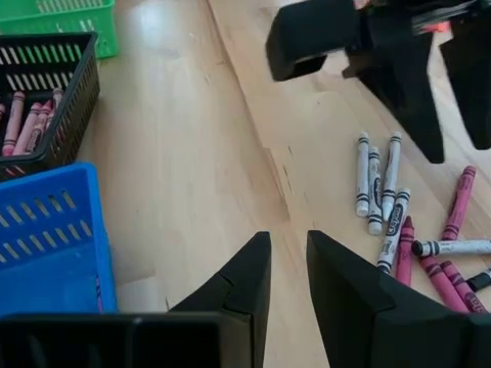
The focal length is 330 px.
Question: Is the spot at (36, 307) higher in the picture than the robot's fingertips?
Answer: no

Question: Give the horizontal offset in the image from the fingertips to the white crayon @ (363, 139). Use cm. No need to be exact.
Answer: 7 centimetres right

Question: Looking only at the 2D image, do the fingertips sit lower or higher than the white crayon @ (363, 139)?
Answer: lower

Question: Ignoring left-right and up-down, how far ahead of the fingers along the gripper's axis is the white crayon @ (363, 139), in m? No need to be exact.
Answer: 0.17 metres

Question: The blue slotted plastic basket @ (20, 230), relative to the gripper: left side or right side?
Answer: left

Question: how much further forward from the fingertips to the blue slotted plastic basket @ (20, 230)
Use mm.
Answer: 71 millimetres

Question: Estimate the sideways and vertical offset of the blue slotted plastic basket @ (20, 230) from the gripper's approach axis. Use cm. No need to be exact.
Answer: 15 centimetres left; 3 centimetres down

